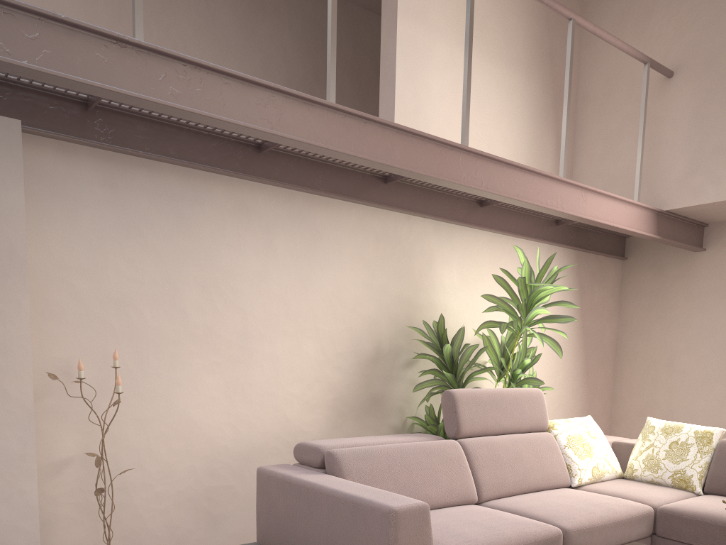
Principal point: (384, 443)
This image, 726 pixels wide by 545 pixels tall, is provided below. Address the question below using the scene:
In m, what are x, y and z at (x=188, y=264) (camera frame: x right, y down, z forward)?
(-1.01, -0.93, 3.31)

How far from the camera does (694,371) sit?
5.32 meters

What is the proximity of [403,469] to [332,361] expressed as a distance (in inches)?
47.4

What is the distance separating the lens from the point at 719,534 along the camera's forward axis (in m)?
3.10

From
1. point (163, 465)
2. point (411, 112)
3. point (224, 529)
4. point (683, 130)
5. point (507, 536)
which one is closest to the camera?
point (507, 536)

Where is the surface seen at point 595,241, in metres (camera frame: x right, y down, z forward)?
(1.79, -1.72, 5.45)

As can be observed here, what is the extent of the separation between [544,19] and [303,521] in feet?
14.7

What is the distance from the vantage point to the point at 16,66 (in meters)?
2.14

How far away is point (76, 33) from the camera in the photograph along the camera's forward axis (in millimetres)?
2256

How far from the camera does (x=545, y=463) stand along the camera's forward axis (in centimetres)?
362

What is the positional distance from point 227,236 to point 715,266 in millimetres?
3891

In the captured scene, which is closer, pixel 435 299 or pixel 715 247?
pixel 435 299

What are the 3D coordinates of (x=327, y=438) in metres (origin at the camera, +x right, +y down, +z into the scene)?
(-0.35, -0.04, 3.98)

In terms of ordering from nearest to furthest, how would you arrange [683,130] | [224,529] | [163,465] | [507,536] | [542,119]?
[507,536], [163,465], [224,529], [683,130], [542,119]

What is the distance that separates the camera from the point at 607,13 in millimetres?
4993

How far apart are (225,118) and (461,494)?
6.40ft

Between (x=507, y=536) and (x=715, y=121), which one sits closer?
(x=507, y=536)

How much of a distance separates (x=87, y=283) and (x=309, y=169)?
1.42 metres

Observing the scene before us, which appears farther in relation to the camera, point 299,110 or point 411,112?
point 411,112

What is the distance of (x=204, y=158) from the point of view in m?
3.28

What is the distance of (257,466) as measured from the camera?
3.70 meters

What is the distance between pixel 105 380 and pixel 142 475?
20.2 inches

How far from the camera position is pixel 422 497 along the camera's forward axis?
3.00 meters
